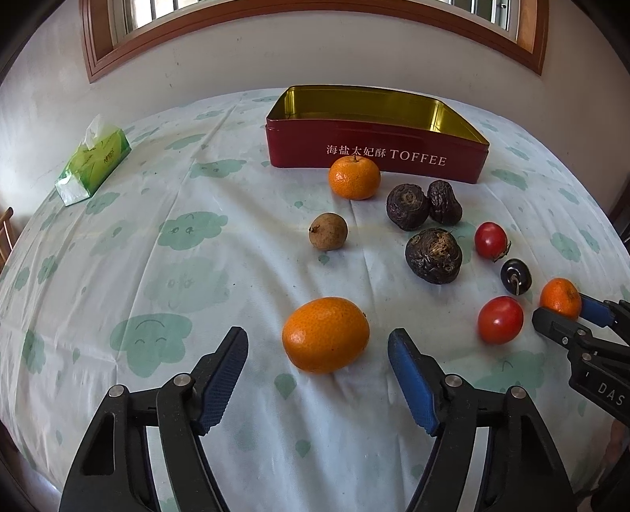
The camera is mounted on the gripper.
The estimated depth of point (413,340) from the camera is 124 millimeters.
Checking point (358,399) against point (307,211), the farther from the camera turns out to be point (307,211).
The distance of point (230,419) from point (358,399) is about 66 millimeters.
The vector from point (307,211) to point (284,420) has a length of 148 millimeters.
From the lens, point (230,419) is about 98 millimeters away.
Looking through the camera, point (278,411) is about 103 millimeters away.
